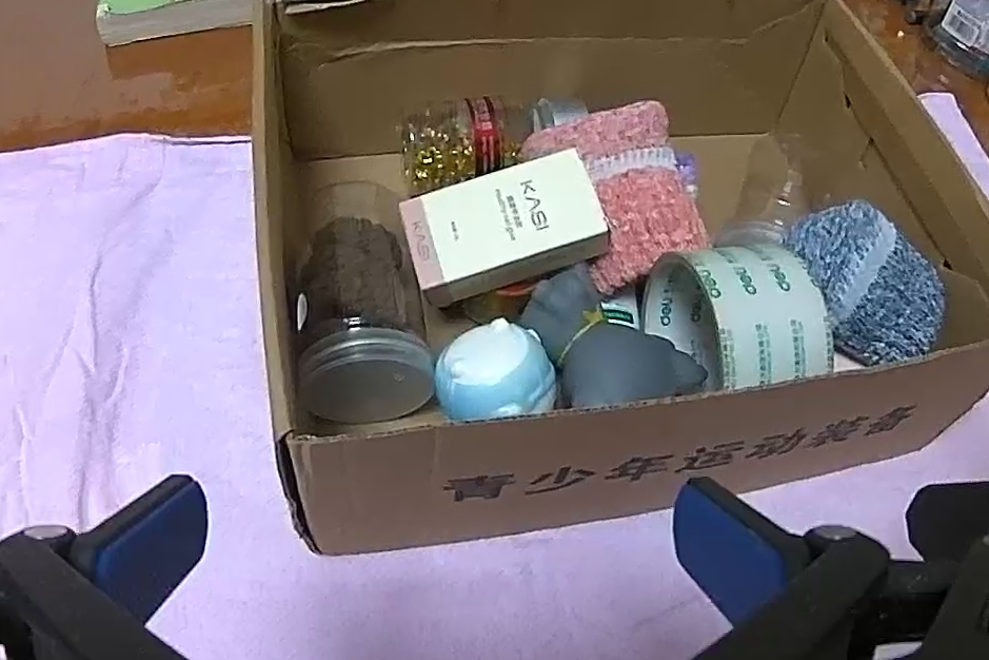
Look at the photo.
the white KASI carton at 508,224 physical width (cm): 4
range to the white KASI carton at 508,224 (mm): 308
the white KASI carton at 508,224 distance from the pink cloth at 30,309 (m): 0.23
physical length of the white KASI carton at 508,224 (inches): 3
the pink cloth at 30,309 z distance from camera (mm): 340
